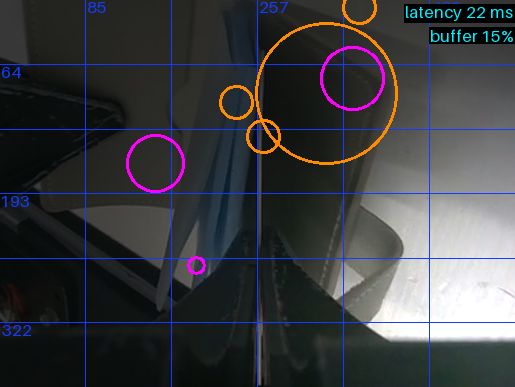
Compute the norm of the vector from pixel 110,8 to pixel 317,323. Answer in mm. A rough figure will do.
154 mm.
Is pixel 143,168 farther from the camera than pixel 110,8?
Yes.
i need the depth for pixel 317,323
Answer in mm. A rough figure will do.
80 mm.
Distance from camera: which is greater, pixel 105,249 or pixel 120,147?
Pixel 105,249.
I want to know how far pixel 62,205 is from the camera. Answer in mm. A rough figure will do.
224 mm.
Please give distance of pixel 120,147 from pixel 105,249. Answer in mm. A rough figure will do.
106 mm.
